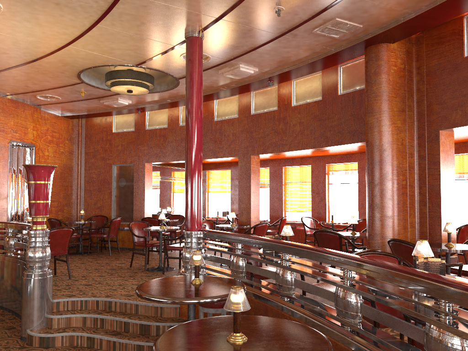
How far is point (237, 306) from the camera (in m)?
1.88
